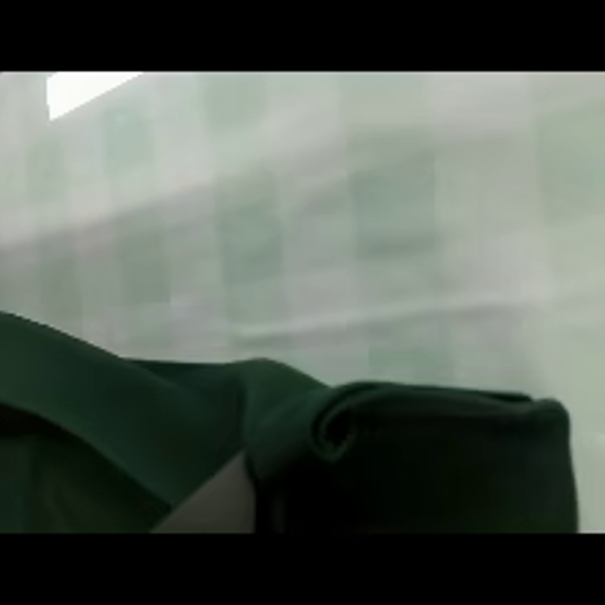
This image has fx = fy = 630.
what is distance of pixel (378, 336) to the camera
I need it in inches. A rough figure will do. 11 inches.
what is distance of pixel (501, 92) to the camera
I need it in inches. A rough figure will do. 10 inches.
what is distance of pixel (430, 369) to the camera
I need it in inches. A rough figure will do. 11 inches.
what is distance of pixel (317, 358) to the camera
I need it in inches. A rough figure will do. 12 inches.
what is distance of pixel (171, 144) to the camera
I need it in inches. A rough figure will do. 14 inches.
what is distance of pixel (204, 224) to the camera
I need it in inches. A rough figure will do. 13 inches.
